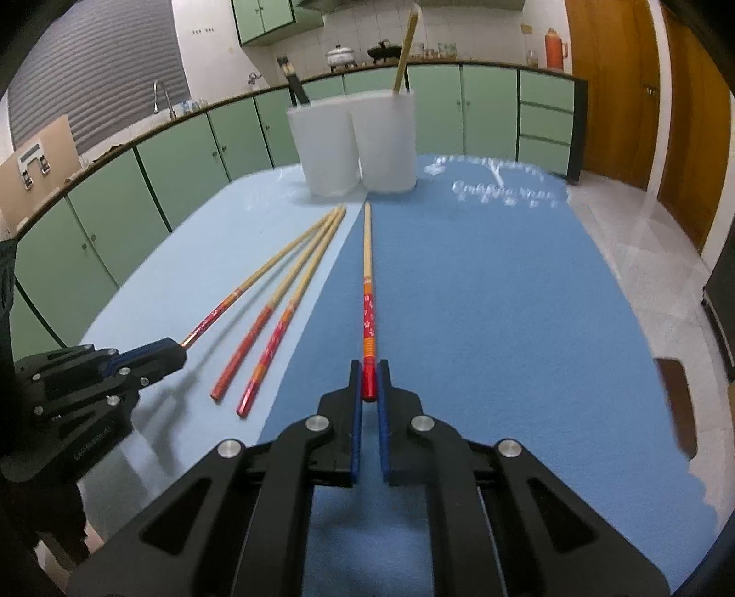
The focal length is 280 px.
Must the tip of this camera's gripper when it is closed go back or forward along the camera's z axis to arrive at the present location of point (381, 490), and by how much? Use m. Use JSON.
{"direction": "back", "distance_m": 0.021}

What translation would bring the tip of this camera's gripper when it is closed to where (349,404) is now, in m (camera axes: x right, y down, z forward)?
(-0.007, -0.002, -0.042)

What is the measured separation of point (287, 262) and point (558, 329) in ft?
0.742

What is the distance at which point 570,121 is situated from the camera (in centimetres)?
114.8

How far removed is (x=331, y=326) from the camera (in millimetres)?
185

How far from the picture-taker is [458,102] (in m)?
1.420

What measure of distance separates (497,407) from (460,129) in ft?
6.375

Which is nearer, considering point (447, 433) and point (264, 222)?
point (447, 433)

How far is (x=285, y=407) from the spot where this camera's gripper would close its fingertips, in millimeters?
55

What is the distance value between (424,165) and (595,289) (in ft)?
0.994

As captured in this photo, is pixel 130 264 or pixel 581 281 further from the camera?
pixel 130 264

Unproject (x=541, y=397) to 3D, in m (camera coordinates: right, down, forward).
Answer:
(0.094, 0.053, 0.126)

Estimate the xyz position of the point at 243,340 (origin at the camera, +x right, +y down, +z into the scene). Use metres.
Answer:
(-0.089, 0.028, 0.187)

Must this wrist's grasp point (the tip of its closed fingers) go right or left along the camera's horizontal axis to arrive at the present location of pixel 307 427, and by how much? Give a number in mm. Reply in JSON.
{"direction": "left", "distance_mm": 19}

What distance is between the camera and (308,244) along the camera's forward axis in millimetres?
264

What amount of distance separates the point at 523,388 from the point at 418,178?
0.304 m

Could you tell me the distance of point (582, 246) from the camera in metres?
0.211

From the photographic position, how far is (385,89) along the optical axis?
1.533 m

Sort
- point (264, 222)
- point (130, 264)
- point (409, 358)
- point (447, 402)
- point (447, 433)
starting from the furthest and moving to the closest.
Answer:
point (130, 264) → point (264, 222) → point (409, 358) → point (447, 402) → point (447, 433)

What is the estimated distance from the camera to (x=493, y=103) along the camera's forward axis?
1326 mm

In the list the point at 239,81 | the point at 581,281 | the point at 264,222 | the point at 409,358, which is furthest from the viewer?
the point at 239,81

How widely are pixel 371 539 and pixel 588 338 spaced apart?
17.4cm

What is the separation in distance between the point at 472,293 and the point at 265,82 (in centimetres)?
294.4

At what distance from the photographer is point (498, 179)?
327mm

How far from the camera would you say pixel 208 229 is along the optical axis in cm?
34.5

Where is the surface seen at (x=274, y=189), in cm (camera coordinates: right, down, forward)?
(-14.9, -17.5, 40.4)
